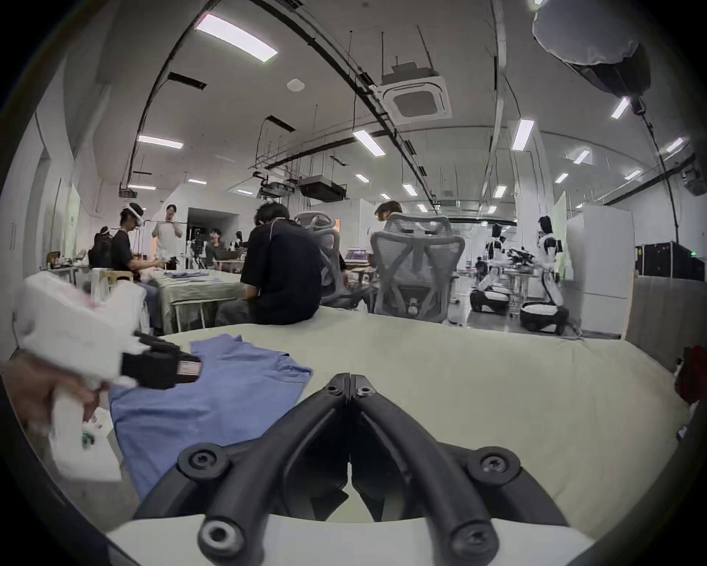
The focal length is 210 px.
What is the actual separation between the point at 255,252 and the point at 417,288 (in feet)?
2.857

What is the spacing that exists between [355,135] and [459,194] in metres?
5.652

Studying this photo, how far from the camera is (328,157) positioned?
6835mm

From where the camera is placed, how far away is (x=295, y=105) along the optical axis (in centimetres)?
398.4

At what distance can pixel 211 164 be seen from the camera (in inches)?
226.75

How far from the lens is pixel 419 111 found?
2485 mm

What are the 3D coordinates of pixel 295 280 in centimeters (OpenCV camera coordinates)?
(-27.3, -1.4, 95.3)

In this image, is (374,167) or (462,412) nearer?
(462,412)

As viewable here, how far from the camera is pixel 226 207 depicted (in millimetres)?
5917

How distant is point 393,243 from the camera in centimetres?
106.6

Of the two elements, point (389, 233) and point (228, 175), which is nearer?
point (389, 233)

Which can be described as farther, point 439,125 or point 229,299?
point 439,125

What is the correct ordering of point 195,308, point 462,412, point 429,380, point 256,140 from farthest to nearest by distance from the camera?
point 256,140 → point 195,308 → point 429,380 → point 462,412

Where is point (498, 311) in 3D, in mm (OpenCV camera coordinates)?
(2432, 482, 2976)

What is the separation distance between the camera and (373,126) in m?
4.353

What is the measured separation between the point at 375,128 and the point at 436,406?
5837mm

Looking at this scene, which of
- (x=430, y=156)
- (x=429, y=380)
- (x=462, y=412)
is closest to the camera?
(x=462, y=412)

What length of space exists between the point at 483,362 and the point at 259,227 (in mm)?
1039

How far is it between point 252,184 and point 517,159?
872.3 centimetres

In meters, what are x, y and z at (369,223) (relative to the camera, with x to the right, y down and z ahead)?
(0.550, -2.125, 7.248)

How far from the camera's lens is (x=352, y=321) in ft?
3.383

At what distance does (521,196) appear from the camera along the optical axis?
4106 mm

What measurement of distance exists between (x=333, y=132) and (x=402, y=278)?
5.914m
